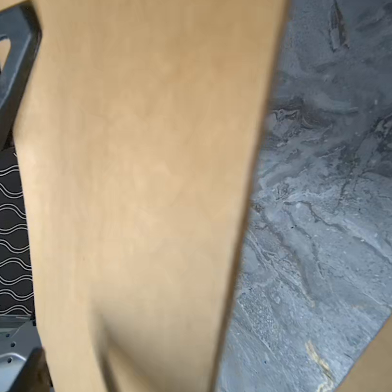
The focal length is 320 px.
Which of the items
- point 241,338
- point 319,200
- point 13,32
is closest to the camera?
point 13,32

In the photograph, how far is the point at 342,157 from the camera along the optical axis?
32.8 cm

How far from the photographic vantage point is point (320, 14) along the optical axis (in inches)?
14.28

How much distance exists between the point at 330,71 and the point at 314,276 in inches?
7.01

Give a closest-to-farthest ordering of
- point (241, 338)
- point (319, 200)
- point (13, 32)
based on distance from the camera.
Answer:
1. point (13, 32)
2. point (319, 200)
3. point (241, 338)

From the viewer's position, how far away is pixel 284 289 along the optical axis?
1.141ft

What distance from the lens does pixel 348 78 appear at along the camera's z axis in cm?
33.4

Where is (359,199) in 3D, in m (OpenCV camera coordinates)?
(0.125, 0.002, 0.313)

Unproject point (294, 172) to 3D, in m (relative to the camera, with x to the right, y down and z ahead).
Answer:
(0.089, -0.023, 0.358)

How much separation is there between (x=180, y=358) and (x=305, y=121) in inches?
12.43

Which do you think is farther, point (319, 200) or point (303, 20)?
point (303, 20)

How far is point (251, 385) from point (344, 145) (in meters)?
0.231

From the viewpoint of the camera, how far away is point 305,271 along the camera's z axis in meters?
0.336

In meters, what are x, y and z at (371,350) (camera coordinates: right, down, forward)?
(0.122, 0.106, 0.291)

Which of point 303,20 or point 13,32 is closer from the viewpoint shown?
point 13,32

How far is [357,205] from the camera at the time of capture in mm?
314

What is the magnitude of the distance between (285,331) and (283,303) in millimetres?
23

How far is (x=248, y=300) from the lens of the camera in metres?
0.374

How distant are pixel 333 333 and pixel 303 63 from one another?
0.780ft

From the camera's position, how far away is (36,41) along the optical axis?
12.2cm

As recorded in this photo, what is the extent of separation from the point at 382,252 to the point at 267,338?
12.8 centimetres

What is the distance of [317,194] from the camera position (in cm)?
33.8
